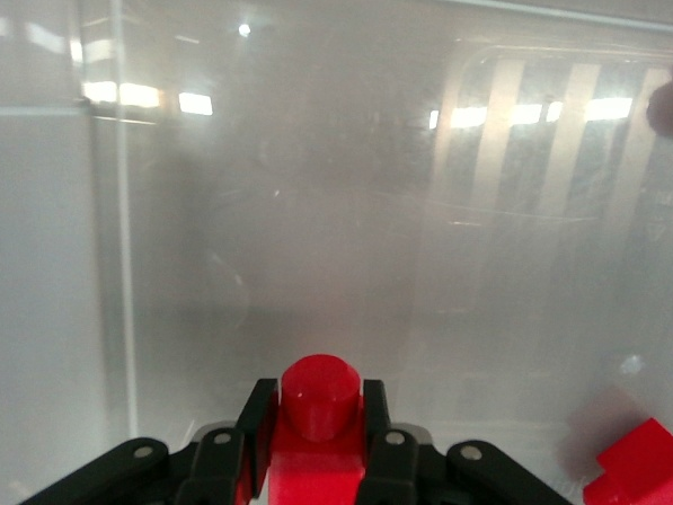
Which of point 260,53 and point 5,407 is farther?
point 5,407

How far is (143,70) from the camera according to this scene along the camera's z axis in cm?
16.5

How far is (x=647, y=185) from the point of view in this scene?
7.26 inches

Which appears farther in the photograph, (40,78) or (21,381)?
(21,381)

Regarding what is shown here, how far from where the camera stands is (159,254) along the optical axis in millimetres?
185

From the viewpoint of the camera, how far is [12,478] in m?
0.215

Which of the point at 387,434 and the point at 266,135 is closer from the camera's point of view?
the point at 387,434

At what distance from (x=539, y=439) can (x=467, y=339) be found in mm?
72

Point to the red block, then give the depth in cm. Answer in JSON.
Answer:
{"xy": [318, 432], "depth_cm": 13.5}

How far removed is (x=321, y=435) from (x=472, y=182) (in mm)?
115

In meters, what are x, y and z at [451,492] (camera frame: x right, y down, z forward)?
(0.028, 0.058, 0.104)

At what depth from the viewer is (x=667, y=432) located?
0.207 metres

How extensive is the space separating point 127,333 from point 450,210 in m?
0.151

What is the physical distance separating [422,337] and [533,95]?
0.112m

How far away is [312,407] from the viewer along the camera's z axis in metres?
0.132

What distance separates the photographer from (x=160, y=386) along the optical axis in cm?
20.2

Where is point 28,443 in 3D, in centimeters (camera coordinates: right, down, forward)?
(-14.8, 9.2, 21.0)

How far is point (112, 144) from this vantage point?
0.564 feet
